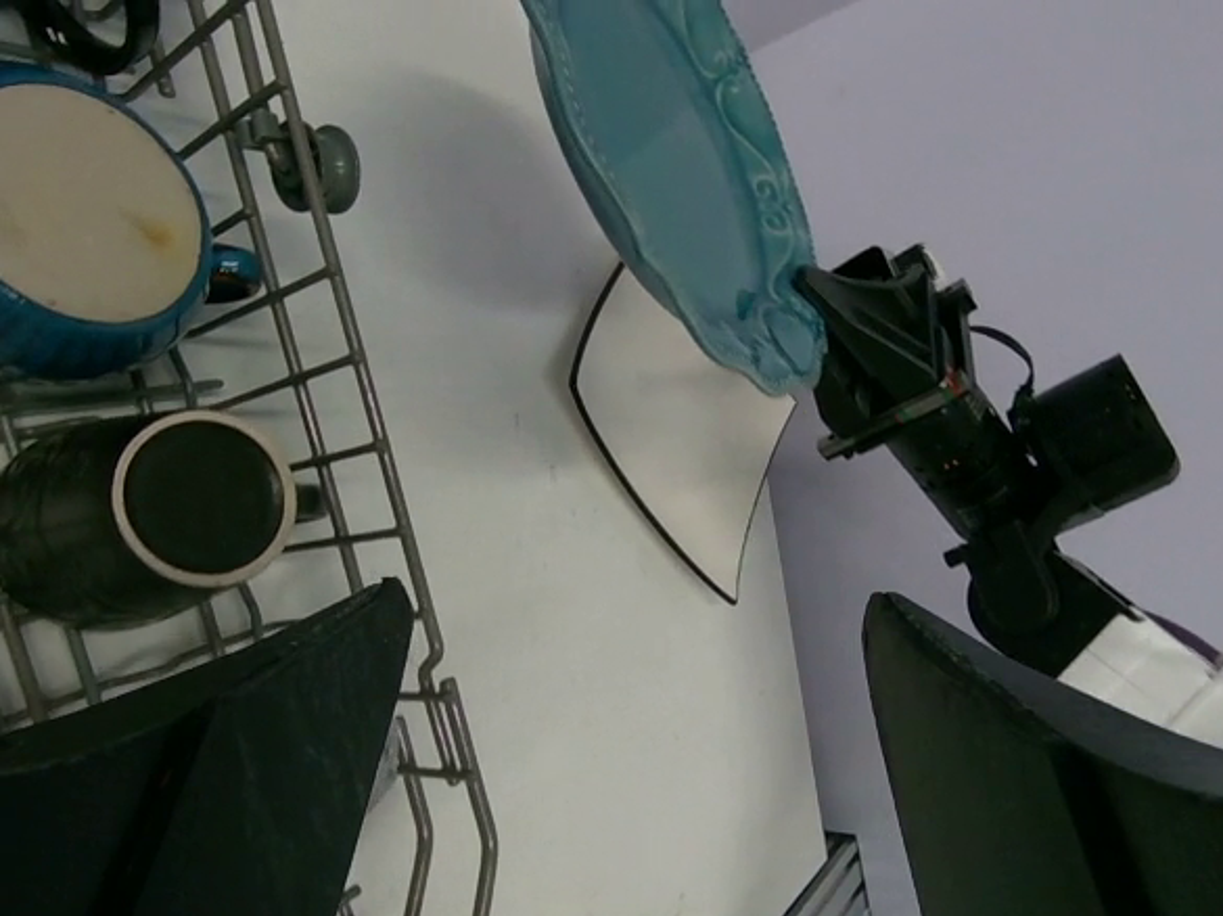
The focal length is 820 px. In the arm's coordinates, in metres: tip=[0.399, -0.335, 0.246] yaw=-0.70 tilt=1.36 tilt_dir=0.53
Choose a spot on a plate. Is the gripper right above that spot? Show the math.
Plate: at (665, 130)
Going straight down, the gripper lands at: (91, 662)
Gap right in the image ≈ 0.096 m
Gap up in the image ≈ 0.205 m
Image right, in the arm's axes = (cos(yaw), sin(yaw)) = (cos(-0.70), sin(-0.70)) = (0.765, -0.644)
Image up, in the arm's axes = (-sin(yaw), cos(yaw)) = (0.644, 0.765)
Move = gap right × image right + gap up × image up = 0.096 × (0.765, -0.644) + 0.205 × (0.644, 0.765) = (0.205, 0.095) m
New position = tip + move = (0.399, -0.335) + (0.205, 0.095) = (0.604, -0.240) m
Length of the move = √(0.205² + 0.095²) = 0.226 m
Lined up (within 0.02 m)? 0.226 ≥ 0.02, so no
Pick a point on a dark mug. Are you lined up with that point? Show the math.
Dark mug: at (141, 513)
Going straight down, the gripper lands at: (91, 662)
Gap right in the image ≈ -0.028 m (measured in the arm's xy plane; from this camera angle, the point appears right of the landing spot)
Gap up in the image ≈ 0.031 m
Image right, in the arm's axes = (cos(yaw), sin(yaw)) = (cos(-0.70), sin(-0.70)) = (0.765, -0.644)
Image up, in the arm's axes = (-sin(yaw), cos(yaw)) = (0.644, 0.765)
Move = gap right × image right + gap up × image up = -0.028 × (0.765, -0.644) + 0.031 × (0.644, 0.765) = (-0.001, 0.042) m
New position = tip + move = (0.399, -0.335) + (-0.001, 0.042) = (0.398, -0.293) m
Length of the move = √((-0.001)² + 0.042²) = 0.042 m
Lined up (within 0.02 m)? 0.042 ≥ 0.02, so no
